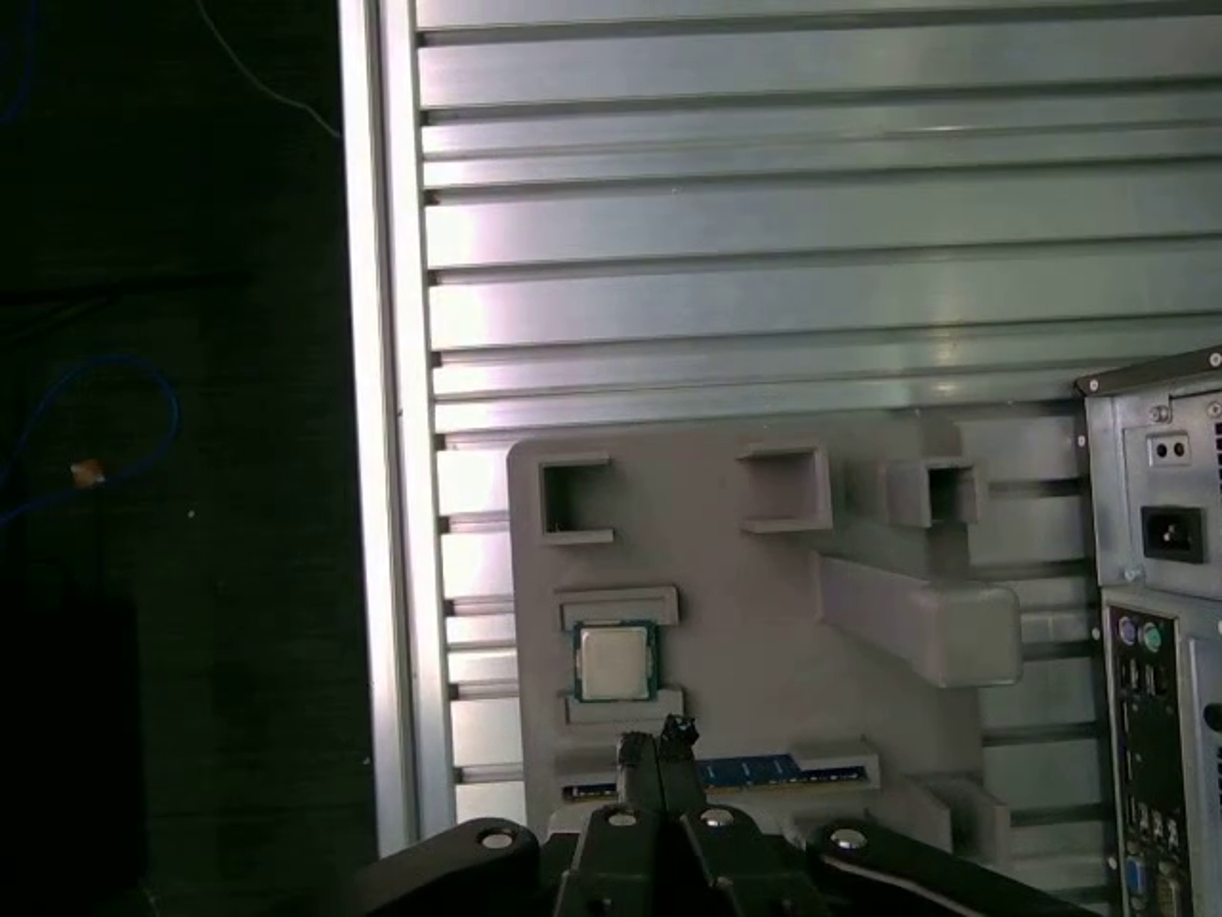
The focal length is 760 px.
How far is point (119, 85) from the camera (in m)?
1.232
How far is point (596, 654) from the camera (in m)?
0.344
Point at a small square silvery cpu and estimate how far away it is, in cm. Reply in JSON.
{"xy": [617, 654], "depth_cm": 34.4}
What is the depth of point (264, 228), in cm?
122.5
